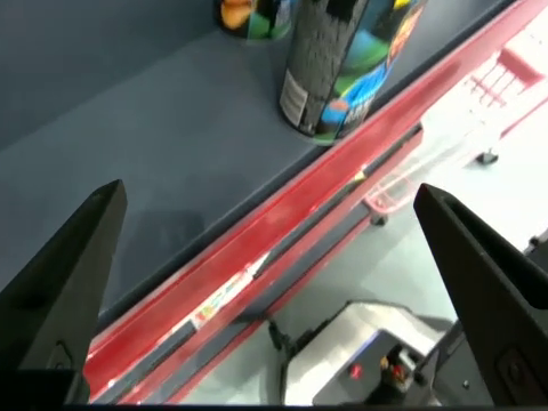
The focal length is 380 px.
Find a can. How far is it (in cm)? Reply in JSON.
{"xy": [351, 32], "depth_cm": 19.3}
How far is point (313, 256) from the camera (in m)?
1.096
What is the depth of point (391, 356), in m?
0.978
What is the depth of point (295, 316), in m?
1.150
